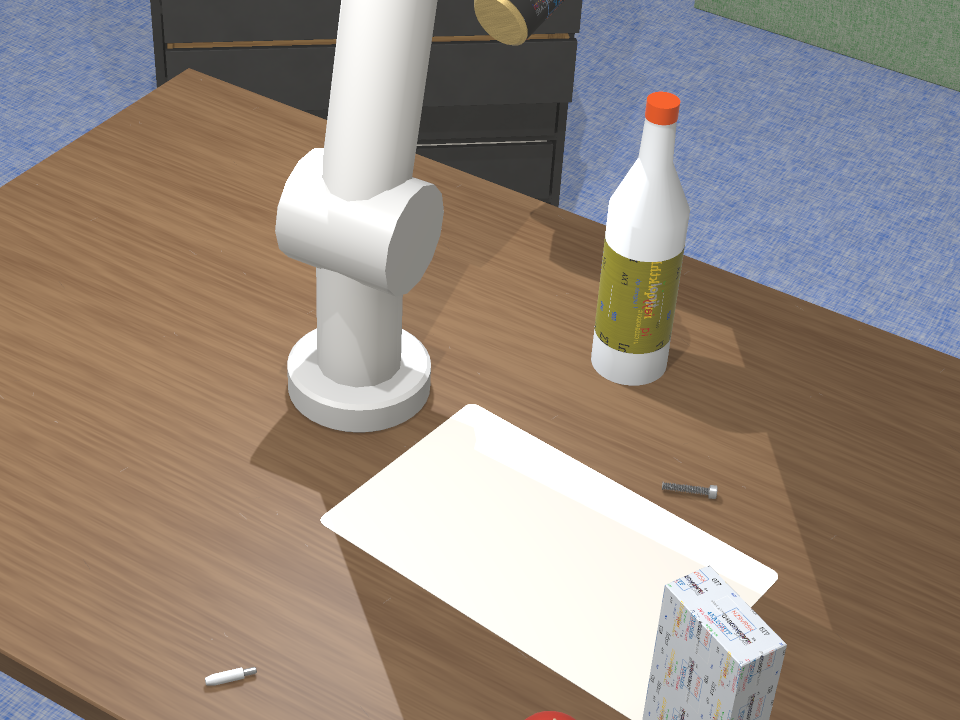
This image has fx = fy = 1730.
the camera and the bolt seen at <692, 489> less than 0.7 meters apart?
no
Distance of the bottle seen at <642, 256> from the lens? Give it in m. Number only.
1.61
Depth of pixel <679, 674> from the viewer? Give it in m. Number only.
1.28
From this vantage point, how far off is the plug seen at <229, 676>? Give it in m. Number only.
1.39
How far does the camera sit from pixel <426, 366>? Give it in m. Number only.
1.66
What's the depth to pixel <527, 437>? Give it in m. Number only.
1.64
